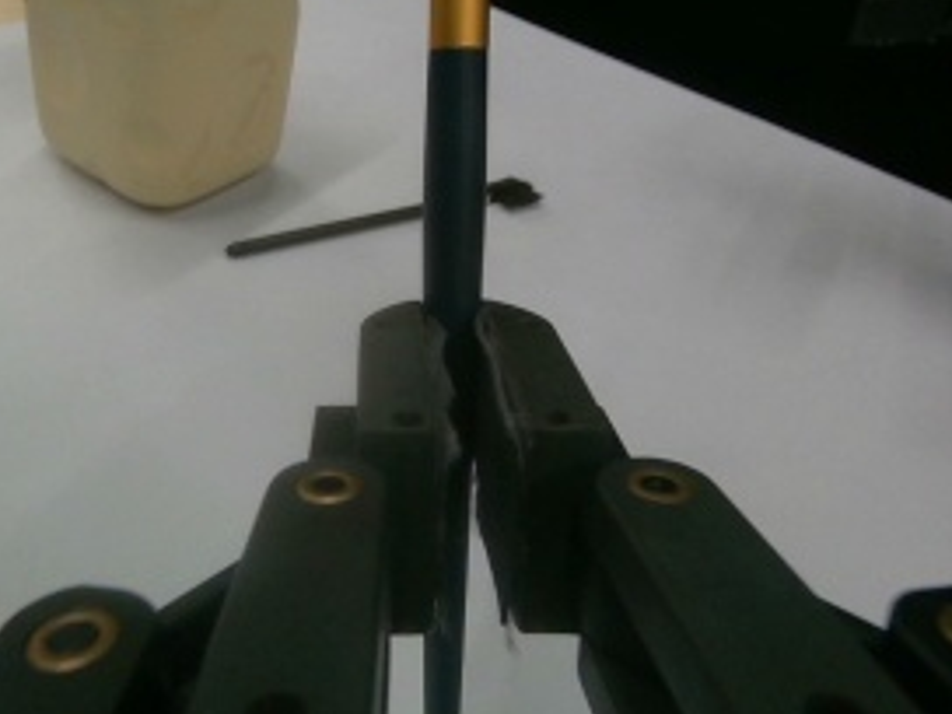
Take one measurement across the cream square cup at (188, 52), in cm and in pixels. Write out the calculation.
Actual size ≈ 9.7 cm
Edges: (33, 52), (292, 52)
Apparent size = 292 - 33 = 259 px
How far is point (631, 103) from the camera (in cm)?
49.8
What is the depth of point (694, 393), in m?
0.291
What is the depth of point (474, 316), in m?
0.089
